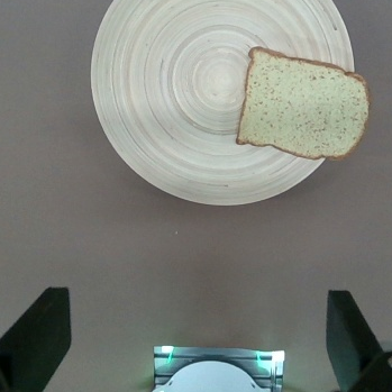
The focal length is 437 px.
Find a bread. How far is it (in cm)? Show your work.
Location: (304, 103)
Edges: (245, 94), (366, 121)
Span in the image = sqrt((366 - 245)^2 + (121 - 94)^2) = 124 px
Real span: about 13.9 cm
Distance = focal length * real span / span in the image = 437 * 13.9 / 124 = 49.0 cm
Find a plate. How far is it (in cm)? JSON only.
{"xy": [170, 74], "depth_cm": 51.8}
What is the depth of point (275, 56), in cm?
48.6
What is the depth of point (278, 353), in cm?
64.5
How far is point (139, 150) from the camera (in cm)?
52.5
